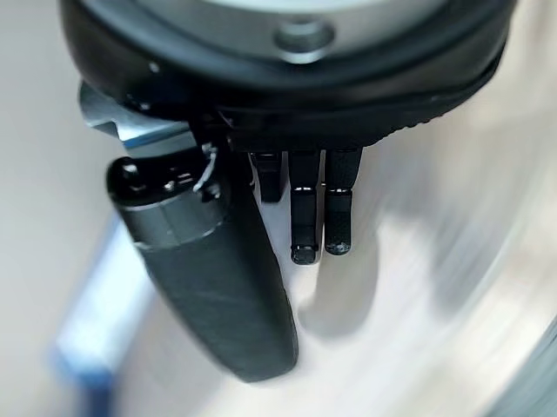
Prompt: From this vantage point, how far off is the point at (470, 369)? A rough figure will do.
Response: 0.11 m

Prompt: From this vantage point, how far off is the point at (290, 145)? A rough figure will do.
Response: 0.07 m

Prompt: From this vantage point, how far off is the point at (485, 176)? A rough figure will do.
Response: 0.12 m

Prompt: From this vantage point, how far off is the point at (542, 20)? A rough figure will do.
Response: 0.10 m

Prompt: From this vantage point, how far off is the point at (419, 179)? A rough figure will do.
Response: 0.13 m

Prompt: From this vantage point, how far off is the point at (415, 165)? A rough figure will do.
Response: 0.14 m

